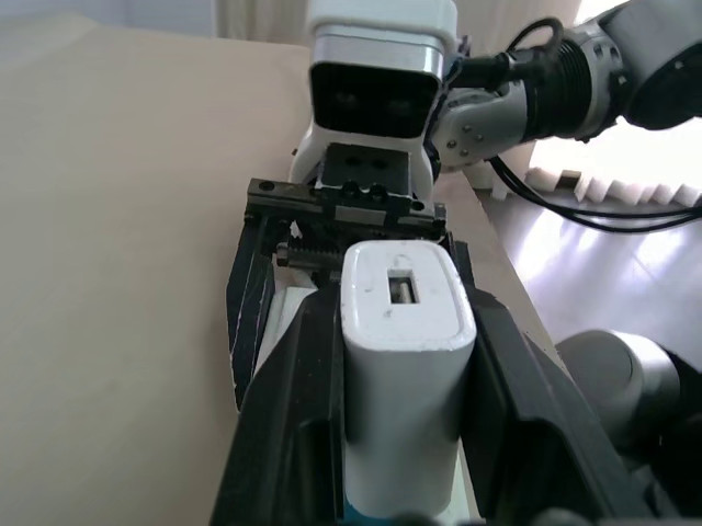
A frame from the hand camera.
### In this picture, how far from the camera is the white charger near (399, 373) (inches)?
2.7 in

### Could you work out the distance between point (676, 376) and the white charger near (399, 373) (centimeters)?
34.9 cm

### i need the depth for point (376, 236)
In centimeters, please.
17.4 cm

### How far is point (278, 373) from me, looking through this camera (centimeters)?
6.7 cm

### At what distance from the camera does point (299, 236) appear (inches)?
7.2 in

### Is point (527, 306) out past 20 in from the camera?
no

